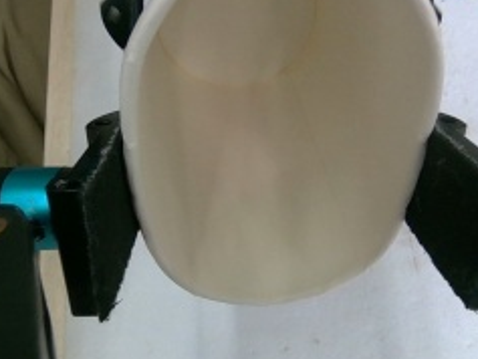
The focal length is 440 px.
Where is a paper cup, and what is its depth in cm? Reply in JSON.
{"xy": [281, 81], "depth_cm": 15.9}
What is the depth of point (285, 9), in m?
0.141
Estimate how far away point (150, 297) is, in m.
0.200
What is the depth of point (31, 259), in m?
0.063
